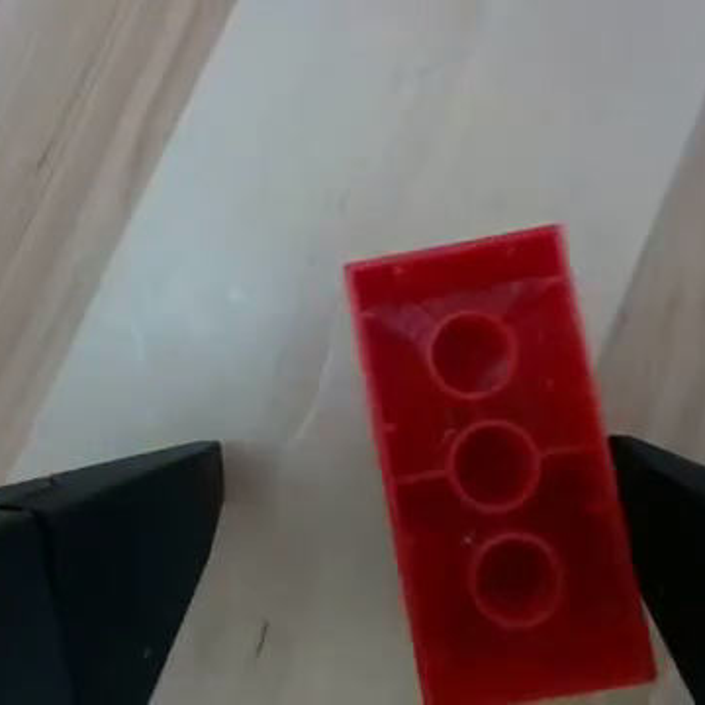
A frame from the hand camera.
The fingertips will meet the red block after a gripper-frame move of 0.7 cm right, 1.8 cm up and 2.1 cm back.
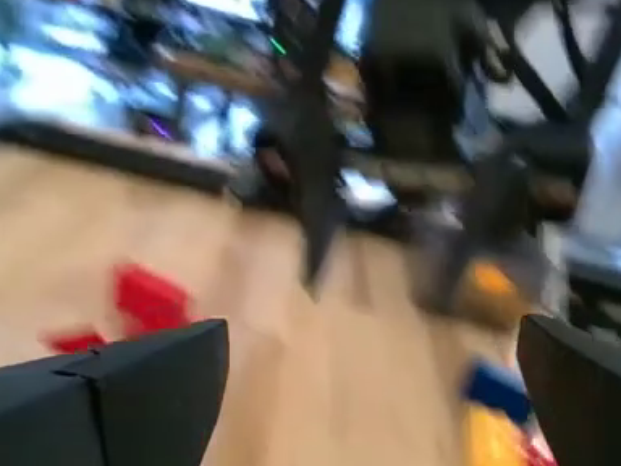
The fingertips will meet the blue block at (x=494, y=389) after a gripper-frame move of 12.4 cm right, 19.4 cm down and 26.2 cm forward.
